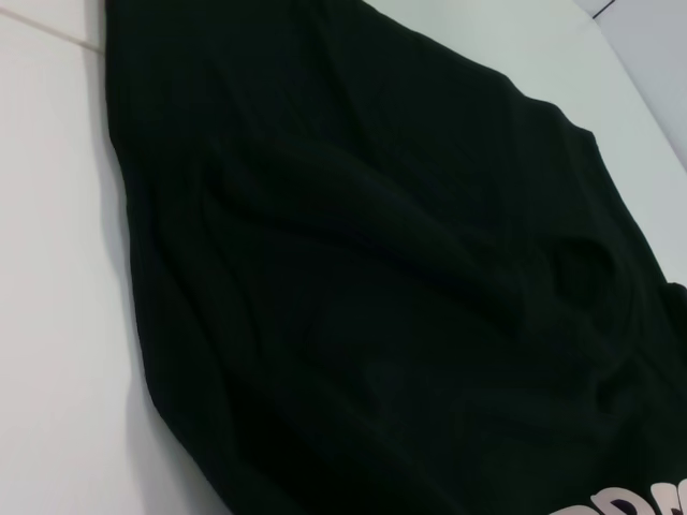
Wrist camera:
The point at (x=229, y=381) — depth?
~0.221 meters
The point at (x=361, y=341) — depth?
~0.275 meters
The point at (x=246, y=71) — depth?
~0.331 meters
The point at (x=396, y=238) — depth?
~0.321 meters
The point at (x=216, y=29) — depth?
~0.332 meters
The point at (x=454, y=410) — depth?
~0.295 meters
